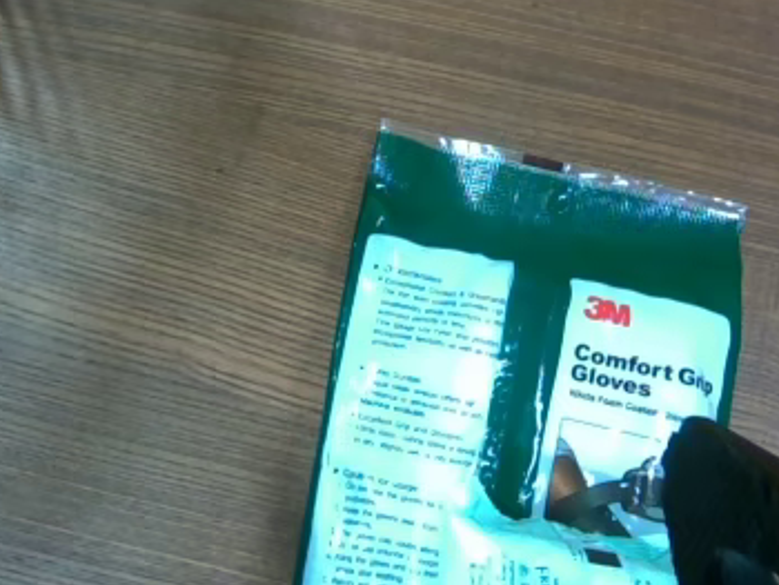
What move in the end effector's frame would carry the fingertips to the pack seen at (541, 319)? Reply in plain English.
Move the gripper 0.085 meters to the right, 0.068 meters down and 0.132 meters forward.
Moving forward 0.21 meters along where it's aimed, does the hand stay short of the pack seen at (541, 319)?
no
